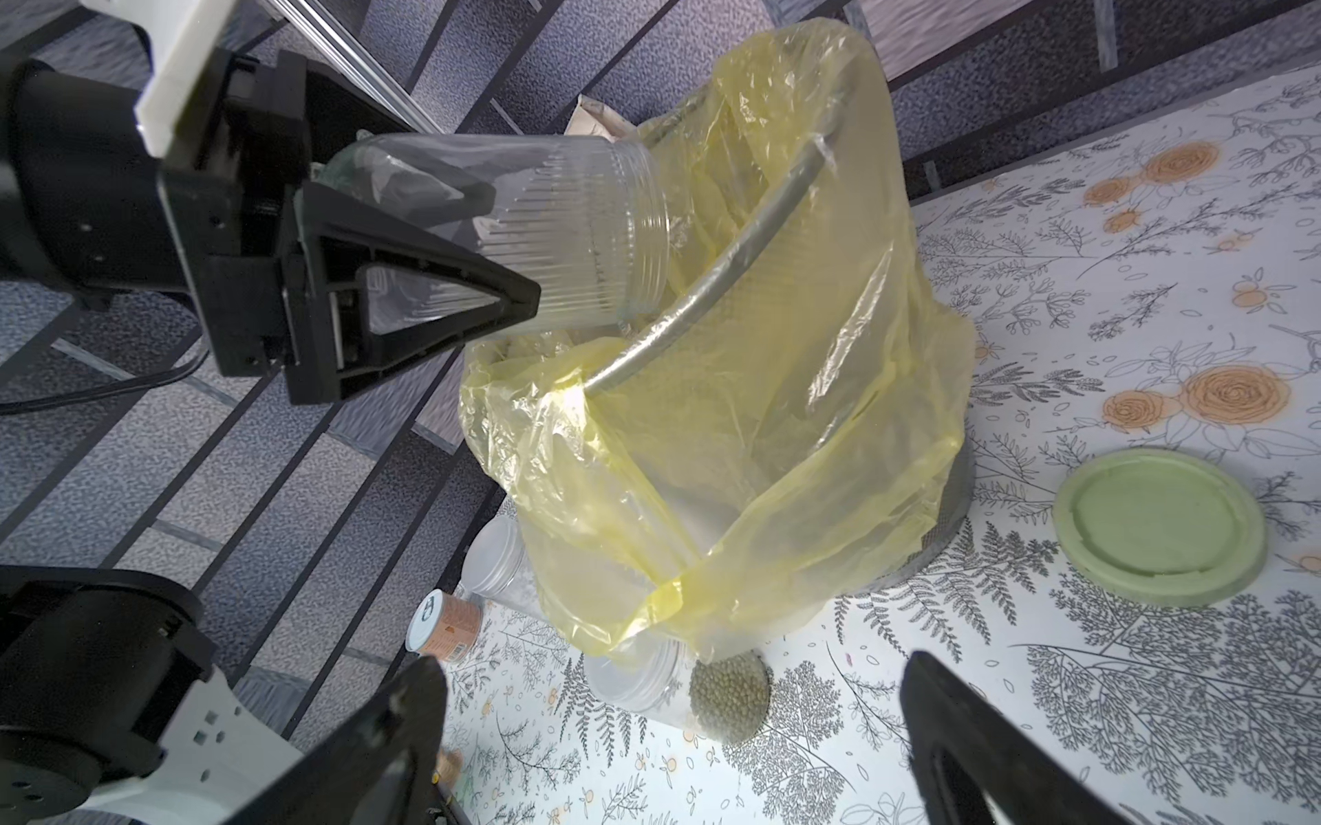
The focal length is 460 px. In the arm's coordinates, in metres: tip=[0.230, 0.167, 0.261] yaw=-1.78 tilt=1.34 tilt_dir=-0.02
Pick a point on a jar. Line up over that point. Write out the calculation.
Jar: at (572, 236)
Where the gripper would land: below the image
Offset right in the image ~ -0.019 m
Offset up in the image ~ 0.151 m
Image right, in the arm's axes = (cos(yaw), sin(yaw)) = (cos(-1.78), sin(-1.78)) = (-0.208, -0.978)
Image up, in the arm's axes = (-sin(yaw), cos(yaw)) = (0.978, -0.208)
Move = offset right * image right + offset up * image up = -0.019 * (-0.208, -0.978) + 0.151 * (0.978, -0.208) = (0.152, -0.013) m
Target = tip + move = (0.230, 0.167) + (0.152, -0.013) = (0.382, 0.154) m
Length of the move = sqrt(0.152**2 + (-0.013)**2) = 0.153 m
Already lined up (within 0.02 m)? 0.153 >= 0.02, so no
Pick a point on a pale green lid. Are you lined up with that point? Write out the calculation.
Pale green lid: at (1158, 528)
Where the gripper would land: below the image
Offset right in the image ~ 0.138 m
Offset up in the image ~ 0.109 m
Image right, in the arm's axes = (cos(yaw), sin(yaw)) = (cos(-1.78), sin(-1.78)) = (-0.208, -0.978)
Image up, in the arm's axes = (-sin(yaw), cos(yaw)) = (0.978, -0.208)
Move = offset right * image right + offset up * image up = 0.138 * (-0.208, -0.978) + 0.109 * (0.978, -0.208) = (0.078, -0.158) m
Target = tip + move = (0.230, 0.167) + (0.078, -0.158) = (0.308, 0.009) m
Length of the move = sqrt(0.078**2 + (-0.158)**2) = 0.176 m
Lined up (within 0.02 m)? 0.176 >= 0.02, so no
